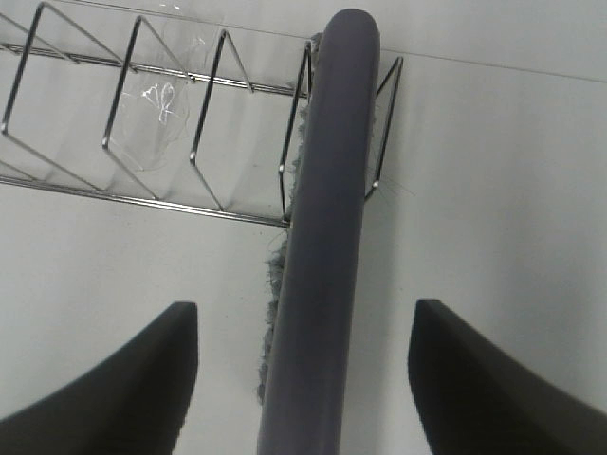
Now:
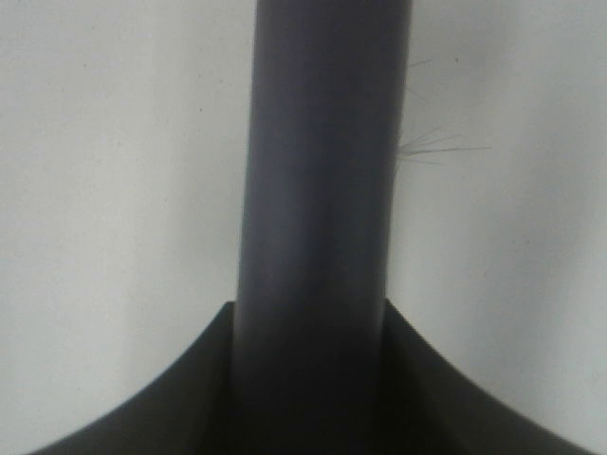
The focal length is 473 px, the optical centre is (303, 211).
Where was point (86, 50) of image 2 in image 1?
[161, 275]
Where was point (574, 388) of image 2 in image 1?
out of view
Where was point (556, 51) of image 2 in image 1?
[476, 284]
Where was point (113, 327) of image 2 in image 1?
out of view
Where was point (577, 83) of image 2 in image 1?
[494, 306]
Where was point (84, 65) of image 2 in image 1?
[158, 285]
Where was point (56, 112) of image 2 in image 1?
[136, 314]
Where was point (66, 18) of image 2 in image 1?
[152, 256]
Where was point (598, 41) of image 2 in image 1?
[507, 277]
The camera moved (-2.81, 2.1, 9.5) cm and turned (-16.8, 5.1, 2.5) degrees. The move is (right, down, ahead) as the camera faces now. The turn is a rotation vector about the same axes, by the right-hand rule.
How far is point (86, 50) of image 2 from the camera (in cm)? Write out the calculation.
Match in image 1: (161, 275)
Lens distortion: small
Without the rotation = (161, 275) rotated by (16.8, -5.1, -2.5) degrees = (113, 142)
Disparity in y = 142 - 50 = 92 px
Pixels from centre = 142 - 211 = -69 px
Depth = (focal length · move down - pixels from centre · move ahead) / disparity = (473 · 2.1 - (-69) · 9.5) / 92 = (993.3 - (-655.5)) / 92 = 1648.8 / 92 = 17.9 cm
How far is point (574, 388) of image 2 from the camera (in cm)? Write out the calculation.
Match in image 1: out of view, so can't triangulate
Depth by eye ≈ 22.8 cm
